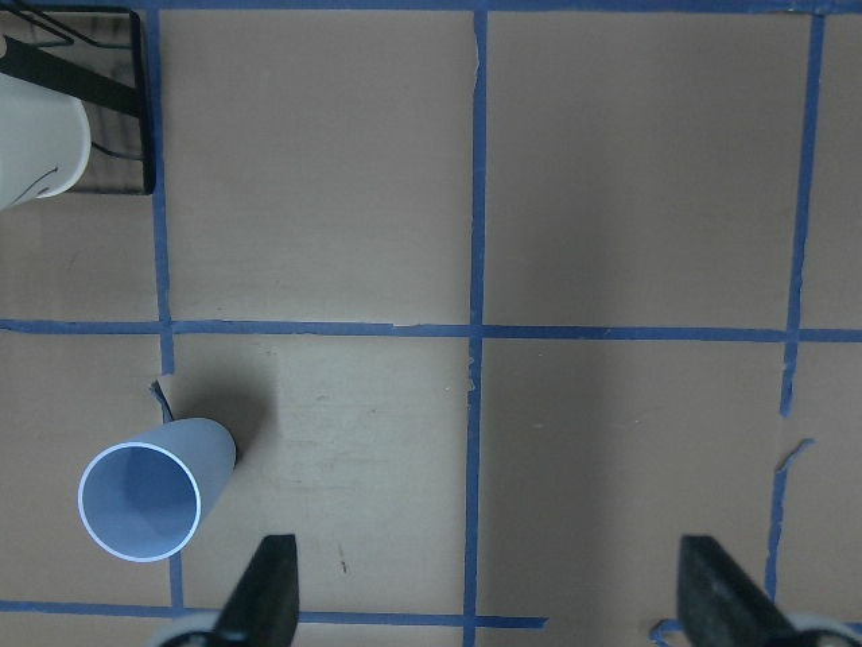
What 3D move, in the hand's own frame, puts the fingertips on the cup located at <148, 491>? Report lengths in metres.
You'd move 0.225 m left, 0.097 m down and 0.288 m forward.
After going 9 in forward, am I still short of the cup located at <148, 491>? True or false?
true
